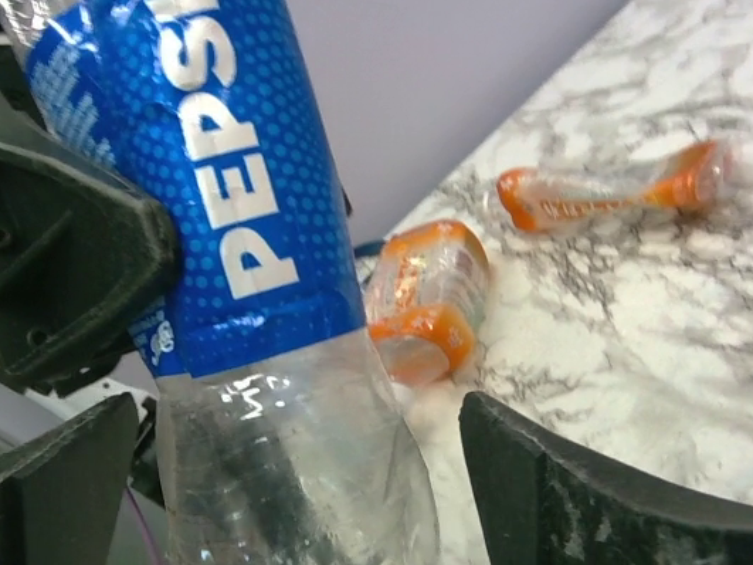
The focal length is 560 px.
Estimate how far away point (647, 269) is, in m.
0.420
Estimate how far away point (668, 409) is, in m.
0.339
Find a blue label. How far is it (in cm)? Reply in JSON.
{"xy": [190, 74], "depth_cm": 9.9}
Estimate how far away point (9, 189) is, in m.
0.141
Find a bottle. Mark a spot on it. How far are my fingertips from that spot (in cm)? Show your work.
Where the fingertips would meet: pixel (297, 406), depth ≈ 14.9 cm
Bottle: pixel (301, 500), depth ≈ 11.2 cm
Forward = object depth - fingertip depth = 11.2 - 14.9 = -3.7 cm
Right of the fingertips ≈ 0.2 cm
Down from the fingertips ≈ 1.4 cm
Distance = √(forward² + right² + down²) = √((-3.7)² + 0.2² + 1.4²) = 4.0 cm
